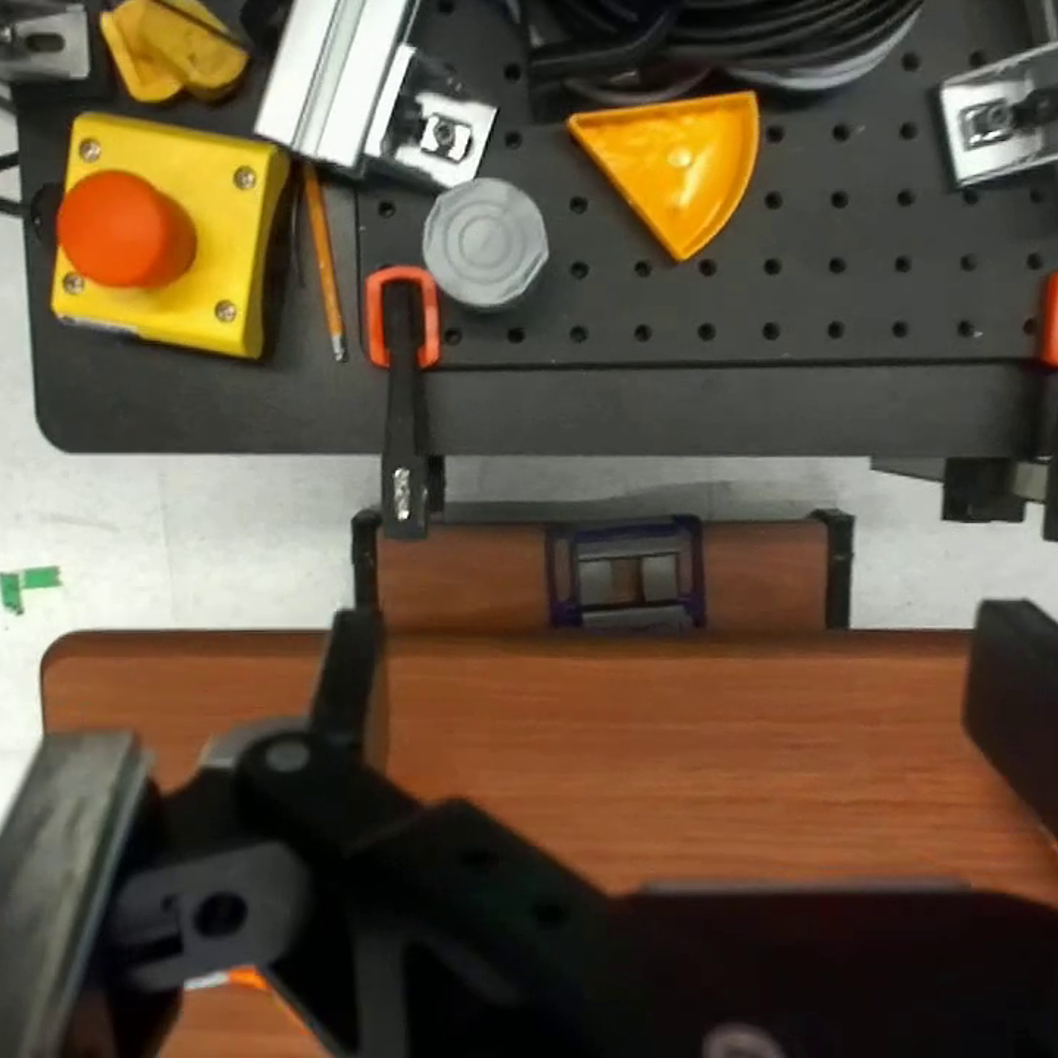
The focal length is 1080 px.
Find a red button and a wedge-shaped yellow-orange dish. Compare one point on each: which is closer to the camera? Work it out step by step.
Red button: pixel (125, 228), depth ≈ 34.4 cm
Wedge-shaped yellow-orange dish: pixel (678, 165), depth ≈ 41.6 cm
Comparison: 34.4 < 41.6
Closer: red button
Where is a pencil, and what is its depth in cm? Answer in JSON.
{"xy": [324, 265], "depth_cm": 43.2}
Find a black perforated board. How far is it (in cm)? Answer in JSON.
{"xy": [805, 300], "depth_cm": 42.8}
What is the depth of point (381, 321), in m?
0.424
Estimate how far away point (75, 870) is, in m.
0.096
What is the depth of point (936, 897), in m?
0.097
